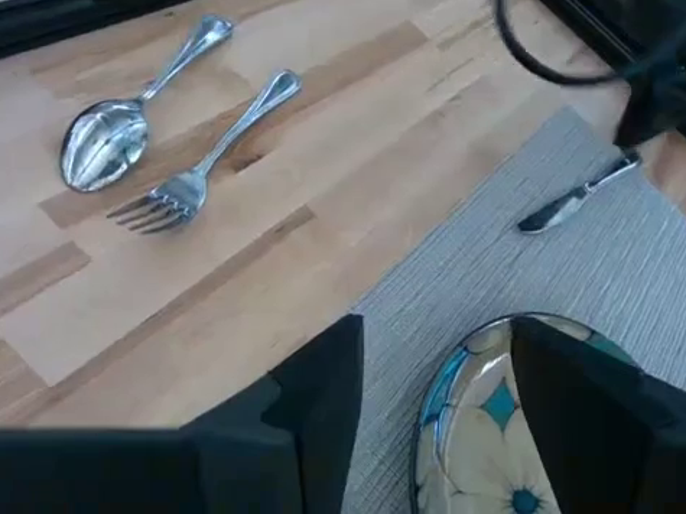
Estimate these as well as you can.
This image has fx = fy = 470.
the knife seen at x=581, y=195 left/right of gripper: right
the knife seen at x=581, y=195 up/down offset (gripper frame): 40 millimetres down
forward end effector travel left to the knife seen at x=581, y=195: 340 millimetres
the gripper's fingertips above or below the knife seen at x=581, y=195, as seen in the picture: below
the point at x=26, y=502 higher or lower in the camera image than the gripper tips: lower
